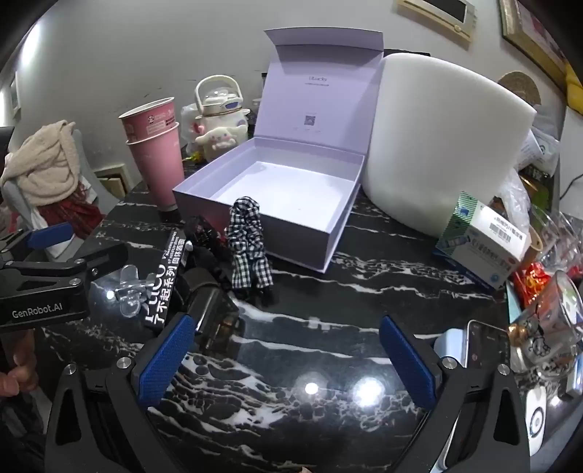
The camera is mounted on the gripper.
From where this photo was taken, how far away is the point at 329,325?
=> 20.5 cm.
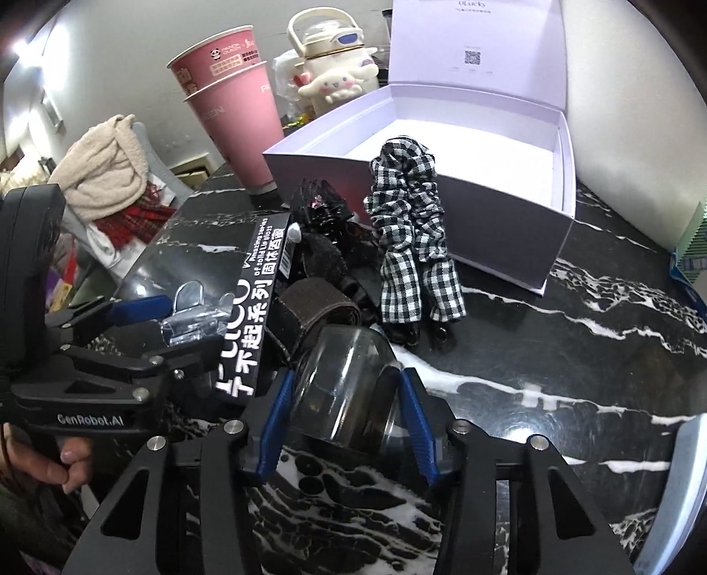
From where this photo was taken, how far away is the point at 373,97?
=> 25.8 cm.
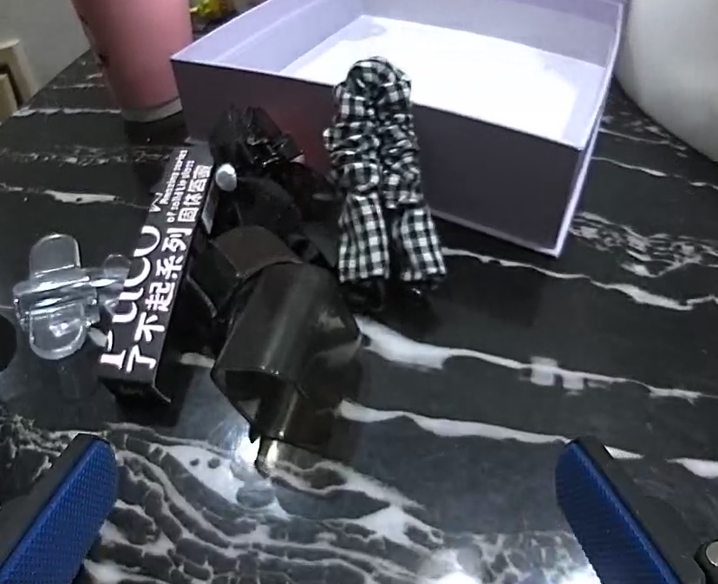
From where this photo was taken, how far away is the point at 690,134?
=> 28.5 cm.
